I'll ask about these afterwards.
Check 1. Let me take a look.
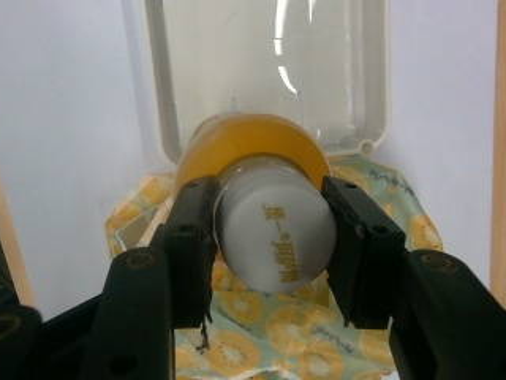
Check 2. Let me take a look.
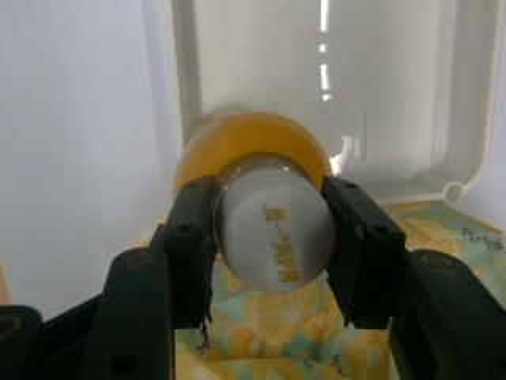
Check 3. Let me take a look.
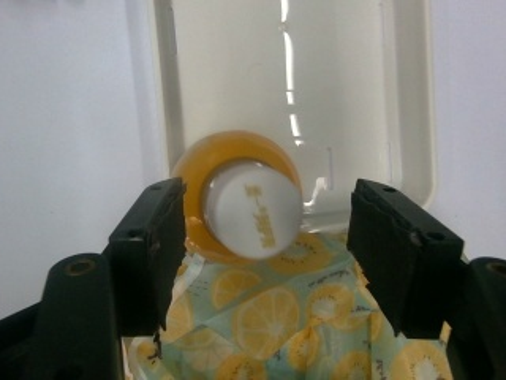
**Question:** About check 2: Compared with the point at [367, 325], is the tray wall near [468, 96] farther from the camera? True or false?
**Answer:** True.

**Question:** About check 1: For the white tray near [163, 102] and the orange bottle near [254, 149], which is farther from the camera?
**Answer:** The white tray.

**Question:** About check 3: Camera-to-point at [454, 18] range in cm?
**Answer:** 30.7 centimeters.

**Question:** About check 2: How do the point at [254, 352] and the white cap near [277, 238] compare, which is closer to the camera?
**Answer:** The white cap near [277, 238].

